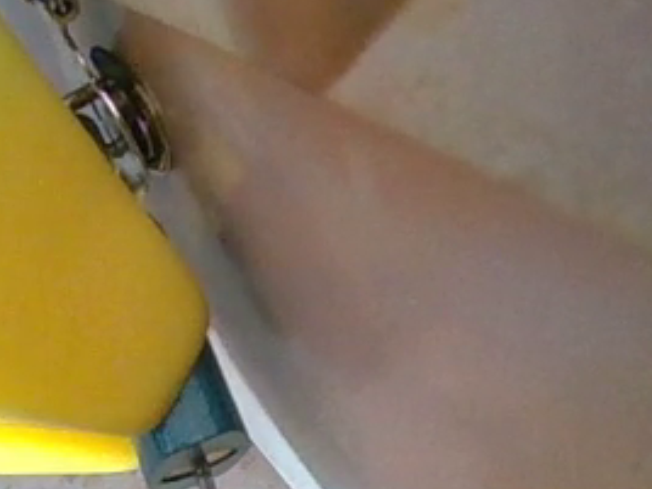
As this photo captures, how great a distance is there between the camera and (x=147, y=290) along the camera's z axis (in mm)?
85

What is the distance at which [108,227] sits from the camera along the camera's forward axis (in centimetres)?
8.2

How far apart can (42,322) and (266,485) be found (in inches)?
5.21

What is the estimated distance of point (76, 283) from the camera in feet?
0.262

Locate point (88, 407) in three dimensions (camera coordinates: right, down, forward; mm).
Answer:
(-21, 14, 81)

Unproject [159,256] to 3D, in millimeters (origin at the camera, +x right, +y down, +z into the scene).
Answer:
(-15, 1, 86)

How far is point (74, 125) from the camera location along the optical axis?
3.18 inches

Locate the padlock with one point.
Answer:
(190,424)

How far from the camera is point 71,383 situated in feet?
0.262

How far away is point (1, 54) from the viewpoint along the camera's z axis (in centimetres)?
7.6

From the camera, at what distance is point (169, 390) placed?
0.282 feet

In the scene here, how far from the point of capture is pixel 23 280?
0.077 meters
